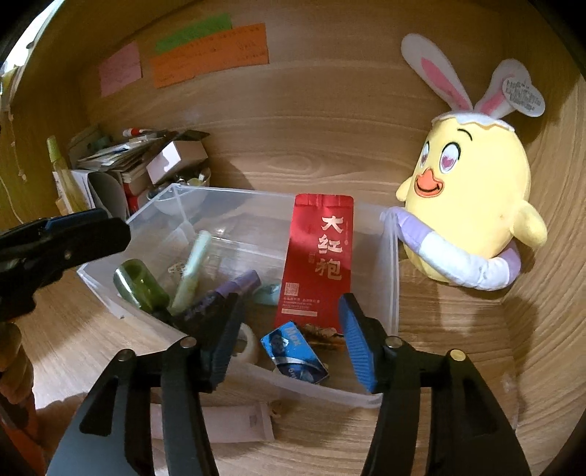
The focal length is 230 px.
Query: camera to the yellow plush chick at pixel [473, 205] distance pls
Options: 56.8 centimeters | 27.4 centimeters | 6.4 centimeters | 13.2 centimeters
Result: 13.2 centimeters
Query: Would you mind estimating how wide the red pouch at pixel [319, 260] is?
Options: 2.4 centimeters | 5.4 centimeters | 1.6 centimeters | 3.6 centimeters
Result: 5.4 centimeters
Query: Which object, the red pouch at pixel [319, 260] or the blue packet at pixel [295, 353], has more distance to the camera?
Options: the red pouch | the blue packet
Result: the red pouch
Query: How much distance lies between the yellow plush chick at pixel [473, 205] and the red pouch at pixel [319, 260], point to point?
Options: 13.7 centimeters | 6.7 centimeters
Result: 13.7 centimeters
